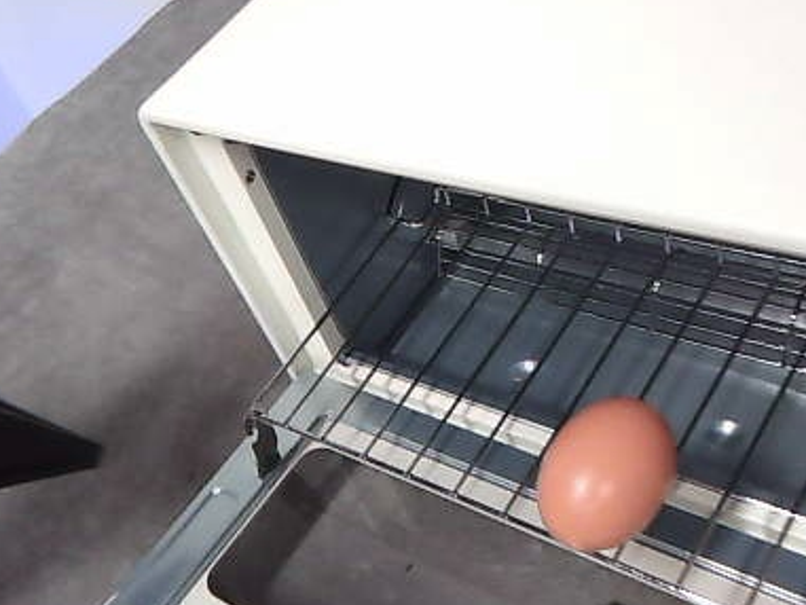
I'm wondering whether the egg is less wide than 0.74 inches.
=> No
